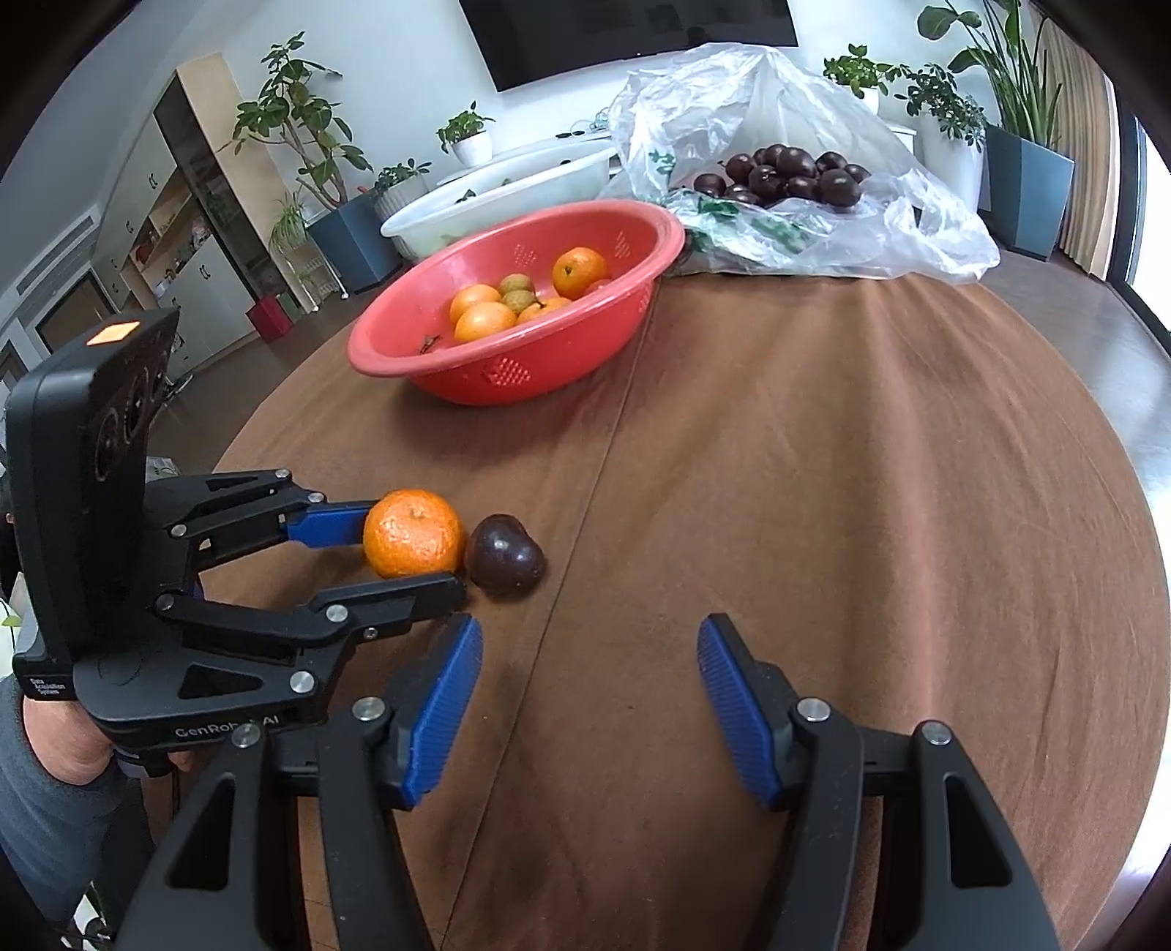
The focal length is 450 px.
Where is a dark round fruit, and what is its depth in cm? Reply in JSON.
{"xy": [502, 559], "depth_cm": 14.8}
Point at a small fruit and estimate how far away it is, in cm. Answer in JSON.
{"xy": [485, 318], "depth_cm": 23.0}
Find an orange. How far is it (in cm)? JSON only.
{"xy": [412, 532], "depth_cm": 14.7}
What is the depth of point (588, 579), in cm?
15.4
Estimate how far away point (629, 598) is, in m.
0.14
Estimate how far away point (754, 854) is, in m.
0.09
